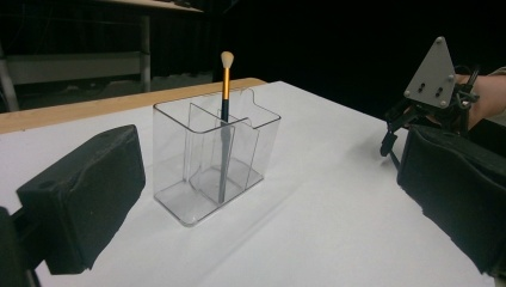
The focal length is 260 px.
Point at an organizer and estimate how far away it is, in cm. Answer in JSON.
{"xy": [211, 152], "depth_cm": 21.7}
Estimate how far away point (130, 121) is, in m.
0.395
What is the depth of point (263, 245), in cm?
24.2
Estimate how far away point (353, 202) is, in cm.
32.7
